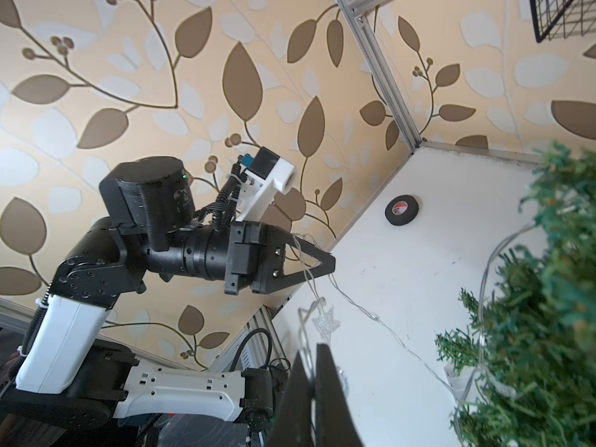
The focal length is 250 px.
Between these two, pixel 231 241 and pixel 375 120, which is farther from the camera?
pixel 375 120

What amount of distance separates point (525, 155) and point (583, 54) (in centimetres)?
22.5

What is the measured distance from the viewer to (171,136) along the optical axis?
589 mm

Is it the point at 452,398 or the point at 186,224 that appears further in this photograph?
the point at 452,398

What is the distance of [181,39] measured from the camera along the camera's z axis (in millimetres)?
533

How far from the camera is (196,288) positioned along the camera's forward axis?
742 millimetres

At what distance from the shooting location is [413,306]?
0.518 metres

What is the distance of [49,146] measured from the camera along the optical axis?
0.515m

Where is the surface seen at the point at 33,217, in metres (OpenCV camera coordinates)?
(-0.551, -0.012, 0.546)

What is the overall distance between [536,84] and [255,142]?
593 millimetres

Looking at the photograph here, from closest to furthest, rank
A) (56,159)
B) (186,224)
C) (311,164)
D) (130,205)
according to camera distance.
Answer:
(130,205) < (186,224) < (56,159) < (311,164)

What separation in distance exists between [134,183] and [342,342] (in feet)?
1.710

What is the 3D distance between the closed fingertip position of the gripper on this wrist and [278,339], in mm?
688

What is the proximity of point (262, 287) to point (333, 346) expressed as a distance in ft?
1.295

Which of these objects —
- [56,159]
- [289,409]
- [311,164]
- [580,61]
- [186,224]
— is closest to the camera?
[289,409]

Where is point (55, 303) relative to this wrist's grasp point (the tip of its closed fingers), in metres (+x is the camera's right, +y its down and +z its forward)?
(-0.258, 0.029, 0.178)

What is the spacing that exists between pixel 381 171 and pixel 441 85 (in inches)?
12.14

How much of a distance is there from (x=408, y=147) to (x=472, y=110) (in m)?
0.288

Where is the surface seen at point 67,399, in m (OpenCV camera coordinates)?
(-0.314, 0.225, 0.360)

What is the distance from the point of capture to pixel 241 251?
0.845 feet

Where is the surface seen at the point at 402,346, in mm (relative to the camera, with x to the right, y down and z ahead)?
(207, 226, 489)

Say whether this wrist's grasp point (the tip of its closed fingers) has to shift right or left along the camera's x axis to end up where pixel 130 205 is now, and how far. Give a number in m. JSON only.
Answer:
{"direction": "left", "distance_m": 0.166}

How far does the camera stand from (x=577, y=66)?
36.9 cm

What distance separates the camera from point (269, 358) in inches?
26.92

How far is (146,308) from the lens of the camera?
71.0cm

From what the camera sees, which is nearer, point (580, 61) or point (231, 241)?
point (231, 241)

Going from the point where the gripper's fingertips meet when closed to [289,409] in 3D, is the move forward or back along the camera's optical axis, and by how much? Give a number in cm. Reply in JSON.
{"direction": "back", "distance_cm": 3.0}
